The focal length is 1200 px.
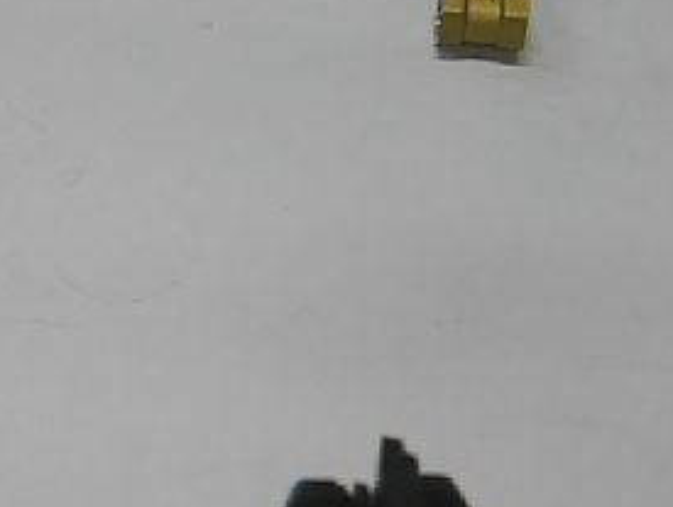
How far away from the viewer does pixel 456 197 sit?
1.395 ft

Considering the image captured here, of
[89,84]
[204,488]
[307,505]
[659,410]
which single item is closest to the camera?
[307,505]

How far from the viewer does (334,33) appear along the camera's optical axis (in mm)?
474

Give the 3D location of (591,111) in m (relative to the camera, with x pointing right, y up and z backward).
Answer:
(0.097, 0.054, -0.455)

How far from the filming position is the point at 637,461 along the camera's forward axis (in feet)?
1.192

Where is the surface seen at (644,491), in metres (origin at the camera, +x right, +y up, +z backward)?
(0.093, -0.071, -0.357)

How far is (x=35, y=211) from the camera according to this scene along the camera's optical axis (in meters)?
0.410

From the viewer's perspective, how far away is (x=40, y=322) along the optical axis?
0.383 metres

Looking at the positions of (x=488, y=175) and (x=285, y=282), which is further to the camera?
(x=488, y=175)

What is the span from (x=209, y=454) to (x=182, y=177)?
11.0cm

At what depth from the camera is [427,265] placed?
405 mm

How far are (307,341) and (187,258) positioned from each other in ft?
0.169

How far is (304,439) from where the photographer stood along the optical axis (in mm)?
362

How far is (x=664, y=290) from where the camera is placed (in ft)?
1.325

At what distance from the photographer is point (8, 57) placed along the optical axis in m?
0.455

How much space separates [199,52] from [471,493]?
20.5cm

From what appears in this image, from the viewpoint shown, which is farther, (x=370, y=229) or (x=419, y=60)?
(x=419, y=60)

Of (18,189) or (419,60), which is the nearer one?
(18,189)

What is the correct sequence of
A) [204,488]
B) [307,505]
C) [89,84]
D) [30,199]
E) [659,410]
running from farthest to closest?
[89,84] → [30,199] → [659,410] → [204,488] → [307,505]

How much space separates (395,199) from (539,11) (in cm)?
12.1

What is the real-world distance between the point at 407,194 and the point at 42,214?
4.94 inches

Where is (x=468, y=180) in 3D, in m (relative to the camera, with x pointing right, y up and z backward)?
(0.048, 0.026, -0.430)

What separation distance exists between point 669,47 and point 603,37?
1.04 inches
